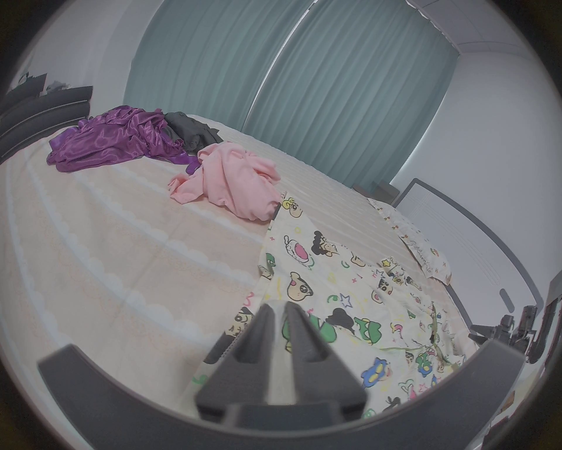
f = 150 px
[request] depth from camera for the spot at (389, 347)
[reply] about 14.4 cm
[request] distance camera the spot at (226, 303)
[reply] about 13.6 cm
[request] Tell me the distance from the viewpoint to the spot at (270, 101).
[reply] about 111.6 cm
[request] Please compute the straight-line distance between the spot at (369, 319) and the spot at (194, 216).
[reply] about 30.5 cm
[request] Estimate the camera's range to the spot at (369, 319).
[reply] about 18.5 cm
[request] Measure the spot at (246, 206) to the spot at (295, 134), straight line.
[reply] about 133.6 cm
[request] The spot at (295, 134) farther than the spot at (246, 206) by?
[reply] about 104.2 cm
